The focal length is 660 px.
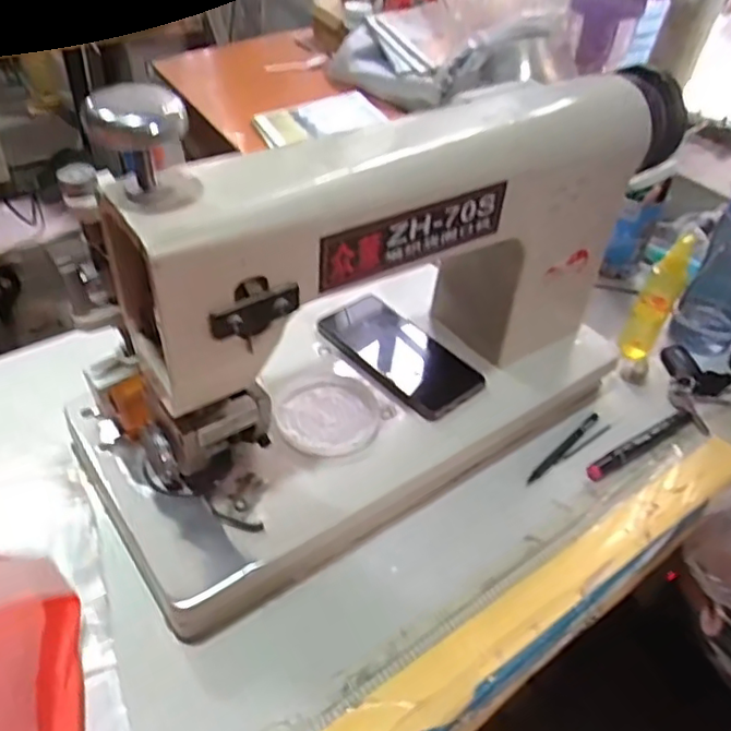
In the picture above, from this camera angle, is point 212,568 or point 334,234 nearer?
point 334,234

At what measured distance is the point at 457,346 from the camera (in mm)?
671

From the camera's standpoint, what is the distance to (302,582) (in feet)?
1.702

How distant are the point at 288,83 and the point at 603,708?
1.356m

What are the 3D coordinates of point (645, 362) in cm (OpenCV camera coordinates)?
(31.3, -0.3, 73.4)

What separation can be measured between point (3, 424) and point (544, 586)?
502 mm

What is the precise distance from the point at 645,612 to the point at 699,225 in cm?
59.7

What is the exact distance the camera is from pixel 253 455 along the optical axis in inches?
21.55

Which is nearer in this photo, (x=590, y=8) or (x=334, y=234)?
(x=334, y=234)

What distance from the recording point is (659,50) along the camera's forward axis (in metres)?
1.177

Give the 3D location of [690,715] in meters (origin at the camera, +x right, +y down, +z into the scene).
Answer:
(0.514, 0.553, 1.038)

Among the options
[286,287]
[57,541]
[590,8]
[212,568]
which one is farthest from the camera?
[590,8]

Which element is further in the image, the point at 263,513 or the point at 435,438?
the point at 435,438

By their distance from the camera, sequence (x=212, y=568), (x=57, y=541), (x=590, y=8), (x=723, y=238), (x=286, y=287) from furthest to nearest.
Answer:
(x=590, y=8)
(x=723, y=238)
(x=57, y=541)
(x=212, y=568)
(x=286, y=287)

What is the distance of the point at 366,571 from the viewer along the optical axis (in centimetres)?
52.6

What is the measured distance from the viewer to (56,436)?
600 mm

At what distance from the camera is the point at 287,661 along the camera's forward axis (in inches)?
18.90

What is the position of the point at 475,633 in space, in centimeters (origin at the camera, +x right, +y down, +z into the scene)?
(8.5, 20.7, 50.8)

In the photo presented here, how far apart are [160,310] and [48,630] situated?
25.1cm

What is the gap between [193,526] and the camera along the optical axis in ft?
1.630

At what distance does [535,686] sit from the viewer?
1223 mm

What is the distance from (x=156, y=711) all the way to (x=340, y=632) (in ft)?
0.452

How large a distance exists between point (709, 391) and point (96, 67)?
65.57 inches
